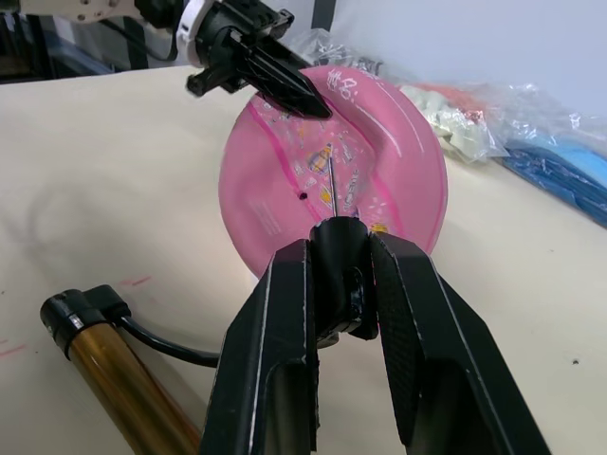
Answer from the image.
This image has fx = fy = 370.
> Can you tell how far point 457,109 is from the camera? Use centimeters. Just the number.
55.0
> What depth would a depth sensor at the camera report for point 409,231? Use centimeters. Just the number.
20.3
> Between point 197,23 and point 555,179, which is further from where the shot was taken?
point 555,179
